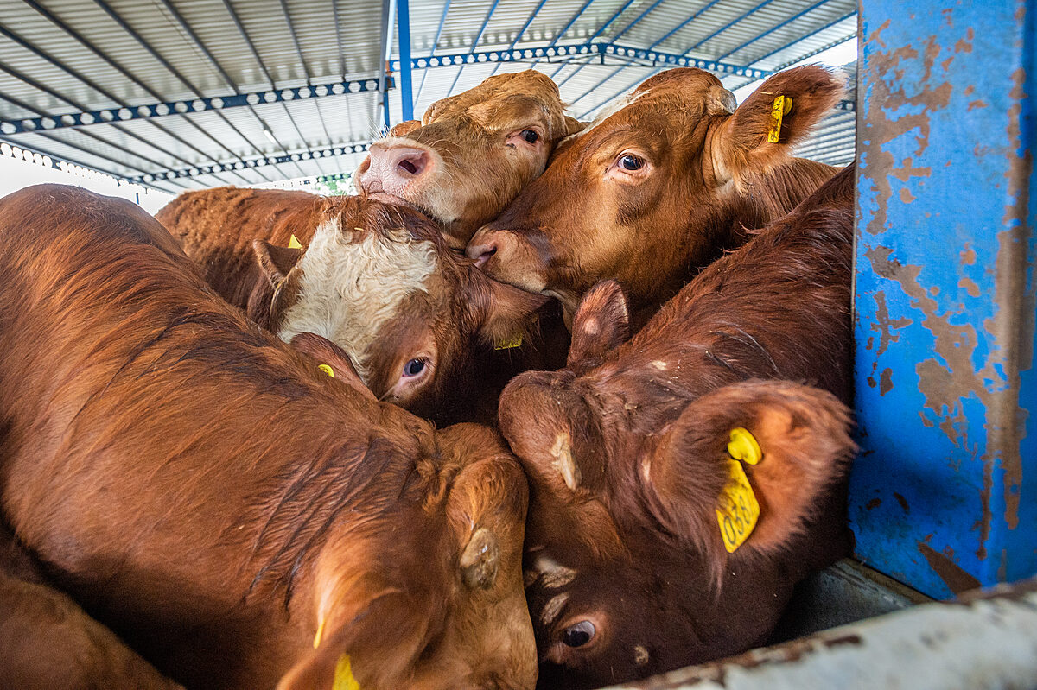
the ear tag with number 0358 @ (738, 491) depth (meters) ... 0.395
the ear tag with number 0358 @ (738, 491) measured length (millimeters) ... 70
